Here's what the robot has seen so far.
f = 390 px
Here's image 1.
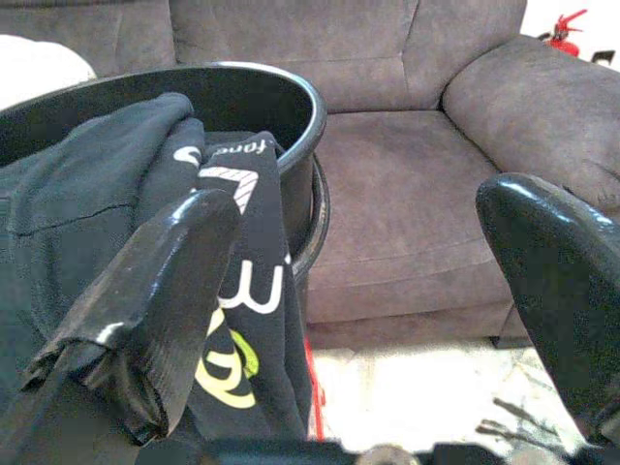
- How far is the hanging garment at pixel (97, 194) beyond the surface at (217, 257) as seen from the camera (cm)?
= 8.9
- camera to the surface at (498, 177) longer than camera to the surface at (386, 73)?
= No.
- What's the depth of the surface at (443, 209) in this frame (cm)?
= 67.8
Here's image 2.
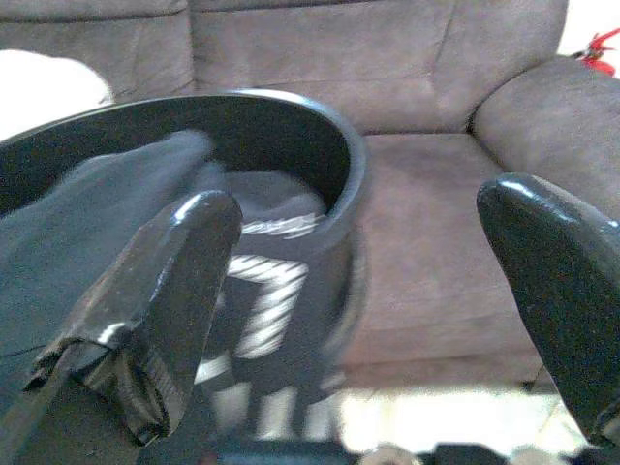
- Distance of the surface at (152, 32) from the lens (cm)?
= 91.3
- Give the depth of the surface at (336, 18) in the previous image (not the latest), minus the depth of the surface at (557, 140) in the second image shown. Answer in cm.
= 23.3
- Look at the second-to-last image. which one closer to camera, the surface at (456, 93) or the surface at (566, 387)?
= surface at (566, 387)
